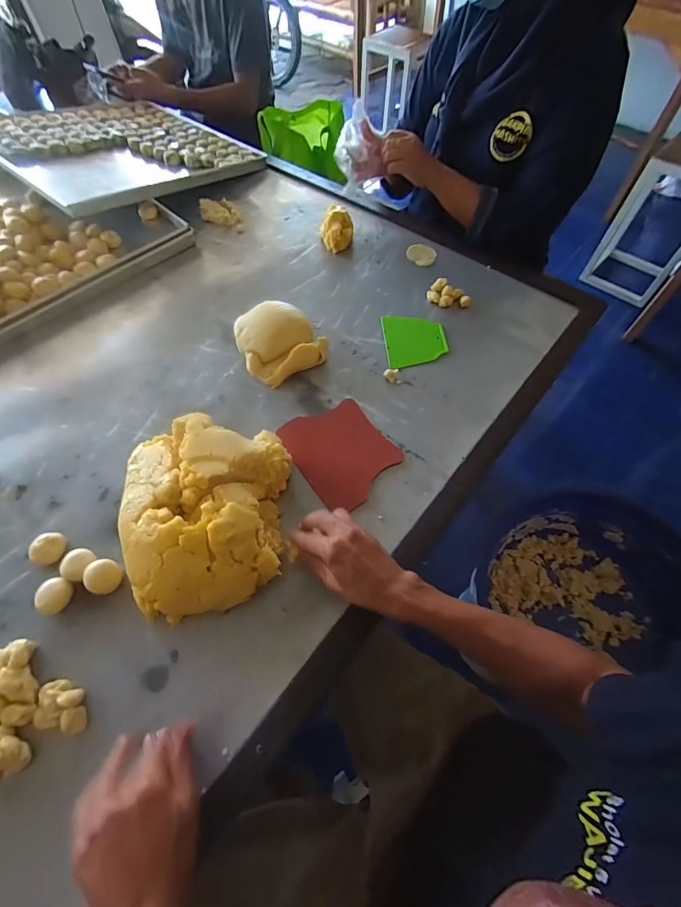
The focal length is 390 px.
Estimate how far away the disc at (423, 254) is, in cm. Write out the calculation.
Edges: (405, 255), (437, 255)
True span ~ 6.5 cm
Span in the image = 437 - 405 = 32 px
Distance = focal length * true span / span in the image = 390 * 6.5 / 32 = 79.2 cm
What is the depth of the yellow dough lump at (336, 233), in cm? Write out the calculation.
Edges: (336, 206), (336, 254)
True span ~ 10.1 cm
Span in the image = 254 - 206 = 48 px
Distance = focal length * true span / span in the image = 390 * 10.1 / 48 = 82.1 cm
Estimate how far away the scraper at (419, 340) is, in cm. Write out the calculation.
Edges: (384, 343), (448, 343)
True span ~ 11.2 cm
Span in the image = 448 - 384 = 64 px
Distance = focal length * true span / span in the image = 390 * 11.2 / 64 = 68.2 cm
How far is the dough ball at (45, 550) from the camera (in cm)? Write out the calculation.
Edges: (27, 550), (66, 550)
True span ~ 4.9 cm
Span in the image = 66 - 27 = 39 px
Distance = focal length * true span / span in the image = 390 * 4.9 / 39 = 49.0 cm
